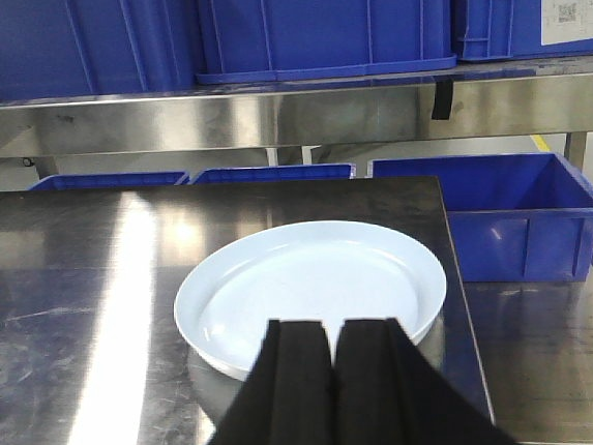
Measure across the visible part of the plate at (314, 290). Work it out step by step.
Actual size ~ 18.3 cm
Opposite edges: (175, 320), (440, 265)
Size in the image = sqrt((440 - 175)**2 + (320 - 265)**2) = 271 px
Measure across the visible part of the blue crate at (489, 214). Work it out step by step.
Actual size ~ 29.5 cm
Opposite edges: (488, 155), (491, 281)
Size in the image = sqrt((491 - 488)**2 + (281 - 155)**2) = 126 px
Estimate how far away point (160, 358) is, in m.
0.33
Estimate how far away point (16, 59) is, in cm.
62.0
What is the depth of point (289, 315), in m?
0.36
